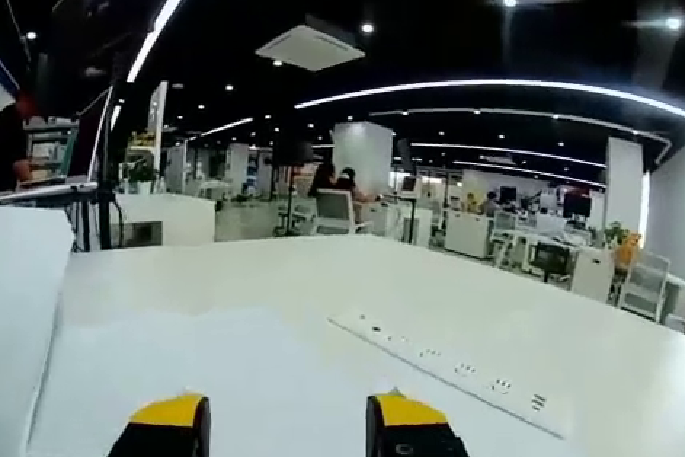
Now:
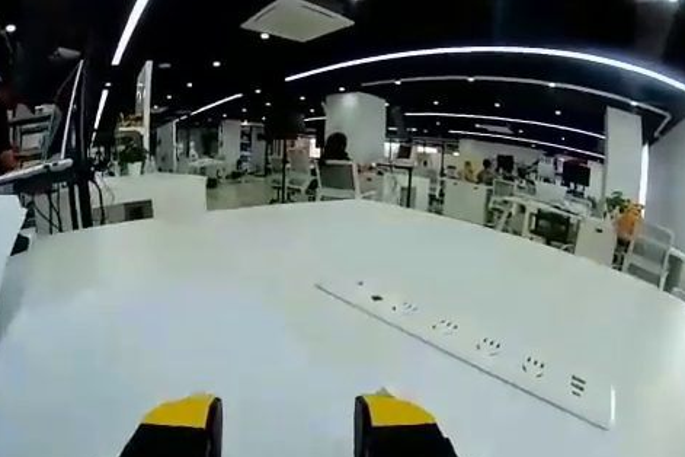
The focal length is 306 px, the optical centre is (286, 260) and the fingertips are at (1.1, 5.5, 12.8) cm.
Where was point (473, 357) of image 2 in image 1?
[451, 378]
